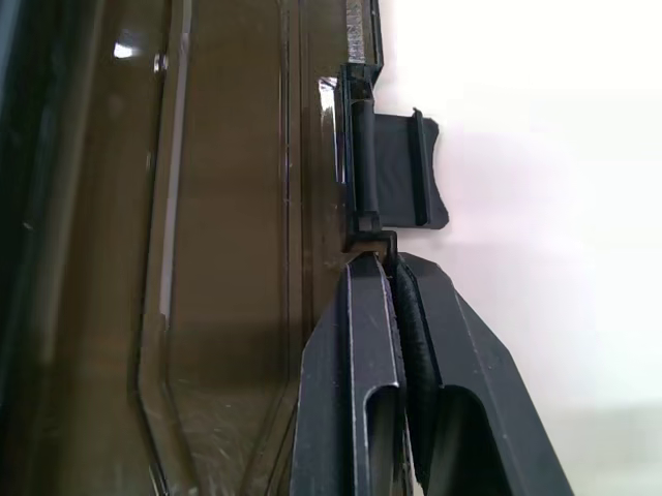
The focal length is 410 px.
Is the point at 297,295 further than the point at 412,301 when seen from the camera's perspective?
Yes

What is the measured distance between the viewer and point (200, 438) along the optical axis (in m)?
0.085

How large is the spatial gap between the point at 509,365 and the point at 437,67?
107mm

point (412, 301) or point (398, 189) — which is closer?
point (412, 301)

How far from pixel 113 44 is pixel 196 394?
0.320ft

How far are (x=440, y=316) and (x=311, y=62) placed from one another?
0.292 ft

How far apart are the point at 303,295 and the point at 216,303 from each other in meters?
0.021

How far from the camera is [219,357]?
92 mm

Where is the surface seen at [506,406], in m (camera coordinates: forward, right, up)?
(0.056, 0.025, -0.022)

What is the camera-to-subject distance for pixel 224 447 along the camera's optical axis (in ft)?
0.279

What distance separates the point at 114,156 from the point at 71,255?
0.090 ft

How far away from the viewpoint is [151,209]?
101 millimetres

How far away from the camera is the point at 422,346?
0.212 ft

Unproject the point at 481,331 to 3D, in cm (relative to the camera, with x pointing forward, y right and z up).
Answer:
(6.6, 2.5, -1.4)

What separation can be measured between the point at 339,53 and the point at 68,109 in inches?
3.04

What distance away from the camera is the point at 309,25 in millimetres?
126

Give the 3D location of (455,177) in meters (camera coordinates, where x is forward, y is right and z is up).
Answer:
(0.123, 0.039, 0.021)

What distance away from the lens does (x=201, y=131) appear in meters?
0.110

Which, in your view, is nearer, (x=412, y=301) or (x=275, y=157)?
(x=412, y=301)

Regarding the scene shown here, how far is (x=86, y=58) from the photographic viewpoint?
11.0 centimetres

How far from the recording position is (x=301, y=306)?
0.325 ft
